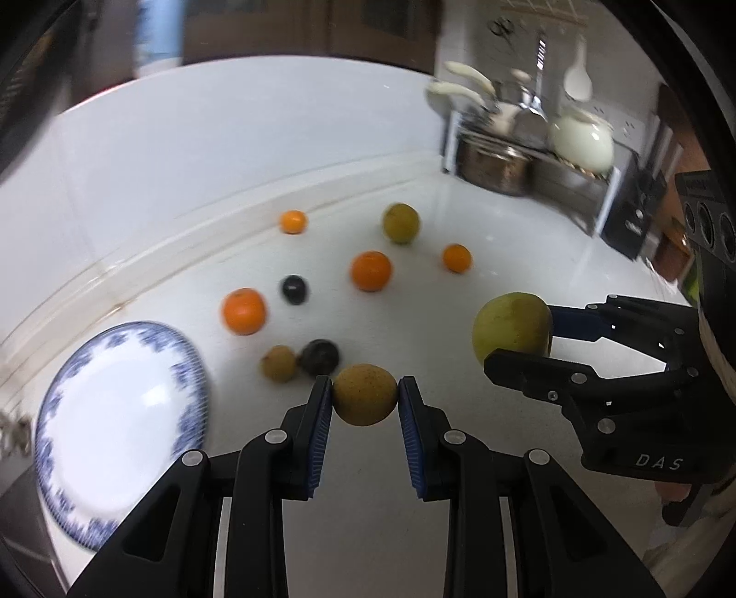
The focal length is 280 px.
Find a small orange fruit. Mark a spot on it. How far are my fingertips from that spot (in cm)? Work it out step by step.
Where the fingertips would meet: pixel (363, 386), depth ≈ 13.1 cm
Small orange fruit: pixel (371, 268), depth ≈ 25.7 cm
Ahead = object depth - fingertip depth = 25.7 - 13.1 = 12.6 cm
Right of the fingertips ≈ 0.7 cm
Down from the fingertips ≈ -7.5 cm
Distance = √(ahead² + right² + down²) = √(12.6² + 0.7² + (-7.5)²) = 14.7 cm
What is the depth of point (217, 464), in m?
0.067
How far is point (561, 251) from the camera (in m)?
0.379
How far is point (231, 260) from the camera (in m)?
0.314
